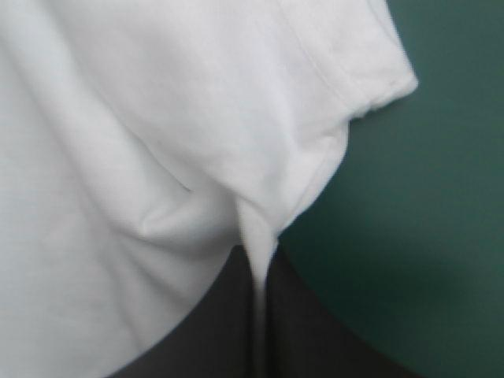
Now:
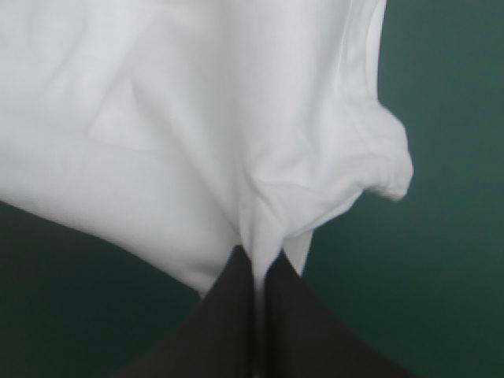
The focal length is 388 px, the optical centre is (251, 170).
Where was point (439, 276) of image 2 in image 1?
out of view
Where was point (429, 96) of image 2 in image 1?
out of view
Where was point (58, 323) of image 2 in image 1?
out of view
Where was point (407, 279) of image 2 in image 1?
out of view
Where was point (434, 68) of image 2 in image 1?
out of view
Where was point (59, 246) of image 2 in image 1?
out of view
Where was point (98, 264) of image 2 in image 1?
out of view
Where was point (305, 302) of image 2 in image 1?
on the gripper
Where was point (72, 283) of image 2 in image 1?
out of view
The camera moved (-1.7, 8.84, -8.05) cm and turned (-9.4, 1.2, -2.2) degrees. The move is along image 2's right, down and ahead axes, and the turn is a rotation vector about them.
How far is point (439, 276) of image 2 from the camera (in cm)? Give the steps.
In image 1: out of view, so can't triangulate
Estimated depth ≈ 24.0 cm
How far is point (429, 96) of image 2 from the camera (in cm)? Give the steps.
In image 1: out of view, so can't triangulate
Estimated depth ≈ 22.8 cm
